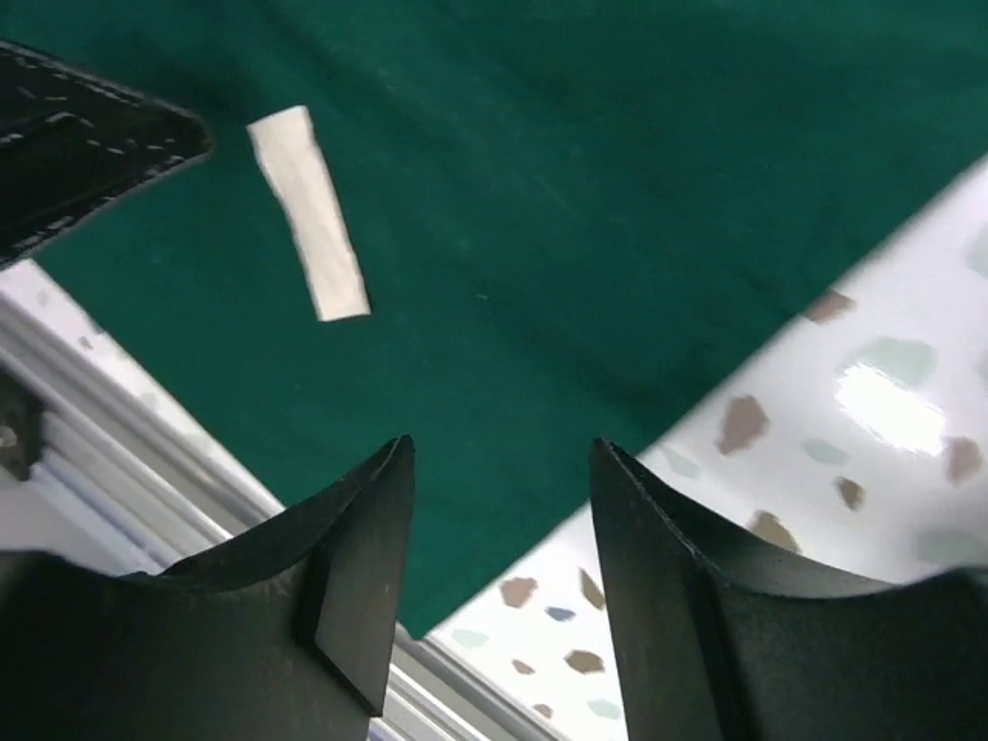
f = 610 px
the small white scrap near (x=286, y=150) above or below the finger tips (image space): above
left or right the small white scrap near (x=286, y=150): left
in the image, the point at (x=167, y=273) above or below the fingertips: above
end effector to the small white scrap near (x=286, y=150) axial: 107 millimetres
